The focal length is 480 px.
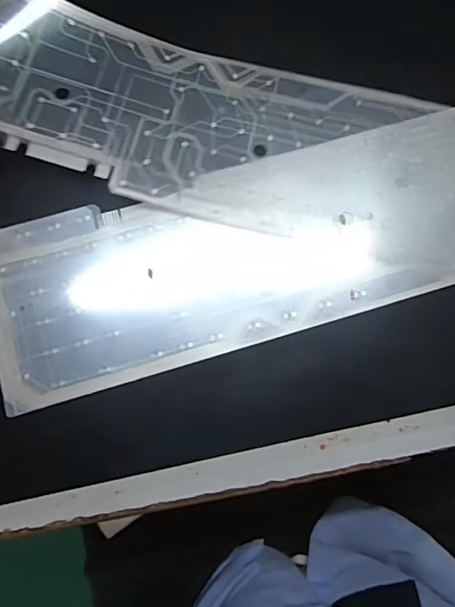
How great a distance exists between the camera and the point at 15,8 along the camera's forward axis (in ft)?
0.971

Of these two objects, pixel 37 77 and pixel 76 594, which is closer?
pixel 37 77

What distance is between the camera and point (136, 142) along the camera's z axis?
298mm

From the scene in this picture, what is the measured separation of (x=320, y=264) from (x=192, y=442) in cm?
13.1

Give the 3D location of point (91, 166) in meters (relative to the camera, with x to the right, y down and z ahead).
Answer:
(-0.079, -0.082, 0.290)

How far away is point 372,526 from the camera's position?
0.455 metres

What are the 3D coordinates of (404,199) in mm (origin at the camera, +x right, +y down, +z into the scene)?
(114, -67, 293)

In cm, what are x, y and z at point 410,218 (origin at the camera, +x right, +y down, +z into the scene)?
(11.7, -5.5, 29.2)

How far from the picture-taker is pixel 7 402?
0.294 meters

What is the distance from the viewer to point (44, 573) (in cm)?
49.2

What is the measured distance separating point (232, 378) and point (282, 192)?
120 millimetres

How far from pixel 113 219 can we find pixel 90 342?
77mm

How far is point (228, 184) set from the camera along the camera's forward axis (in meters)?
0.300

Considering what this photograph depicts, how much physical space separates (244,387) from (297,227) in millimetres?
104

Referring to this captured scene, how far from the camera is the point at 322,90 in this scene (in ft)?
0.998

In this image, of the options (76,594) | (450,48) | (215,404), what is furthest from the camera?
(76,594)

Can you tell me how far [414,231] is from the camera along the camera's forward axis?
0.956 feet

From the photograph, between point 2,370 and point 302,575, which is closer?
point 2,370

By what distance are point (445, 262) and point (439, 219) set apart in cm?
2.8

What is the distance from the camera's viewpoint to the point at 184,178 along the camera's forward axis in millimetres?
298

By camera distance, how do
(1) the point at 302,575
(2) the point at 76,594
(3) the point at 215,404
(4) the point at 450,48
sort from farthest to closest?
1. (2) the point at 76,594
2. (1) the point at 302,575
3. (4) the point at 450,48
4. (3) the point at 215,404

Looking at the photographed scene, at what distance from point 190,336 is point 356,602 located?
262 millimetres
